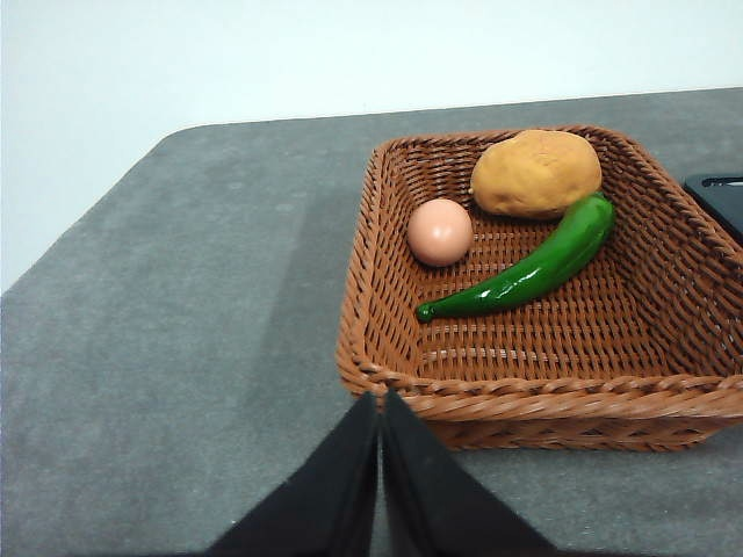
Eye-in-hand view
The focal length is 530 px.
Can you estimate how wide the orange-yellow fruit at (536, 173) actually is? Somewhere near 64 millimeters.
In the real world, how wide is the pale pink fruit at (441, 231)? That'd be about 44 millimeters.
length the orange-yellow fruit at (536, 173) please That's around 91 millimeters.
Checking: how far is the green pepper at (529, 273) from my camera right now? Close to 310 millimeters.
